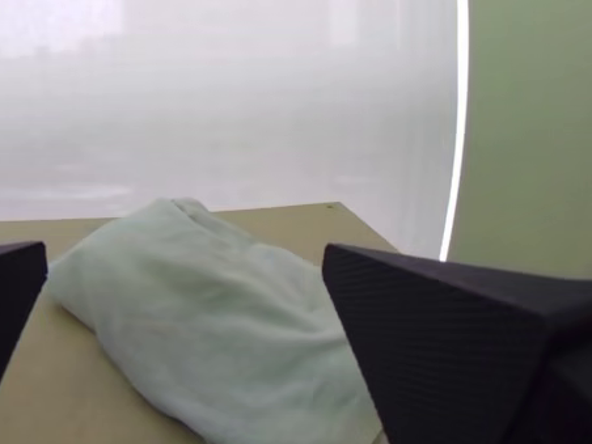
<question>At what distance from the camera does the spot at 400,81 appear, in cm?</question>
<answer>about 72.4 cm</answer>
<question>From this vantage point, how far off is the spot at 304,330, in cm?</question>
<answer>about 27.0 cm</answer>
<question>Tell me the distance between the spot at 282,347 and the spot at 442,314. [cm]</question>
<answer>about 20.0 cm</answer>
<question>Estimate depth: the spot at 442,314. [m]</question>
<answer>about 0.070 m</answer>
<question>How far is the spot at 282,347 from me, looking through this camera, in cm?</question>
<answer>about 25.9 cm</answer>
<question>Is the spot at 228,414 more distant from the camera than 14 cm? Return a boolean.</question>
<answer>true</answer>
